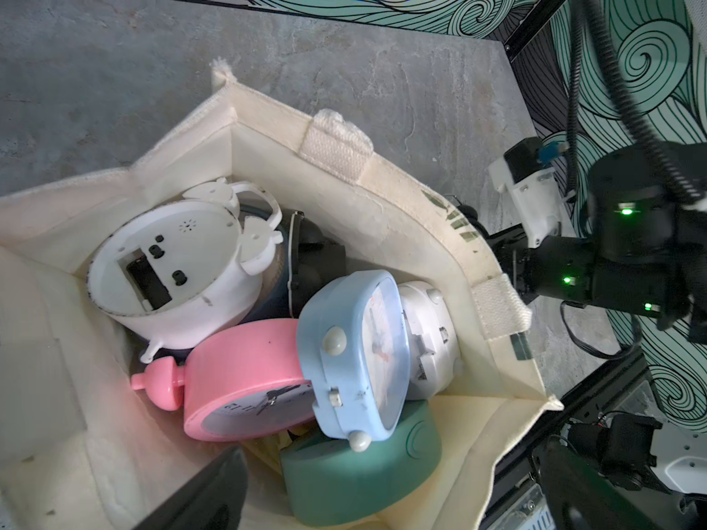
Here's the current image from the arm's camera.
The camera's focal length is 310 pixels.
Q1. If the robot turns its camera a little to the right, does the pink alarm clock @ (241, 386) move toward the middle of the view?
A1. no

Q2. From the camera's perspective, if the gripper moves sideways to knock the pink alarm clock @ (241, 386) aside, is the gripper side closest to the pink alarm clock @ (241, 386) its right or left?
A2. left

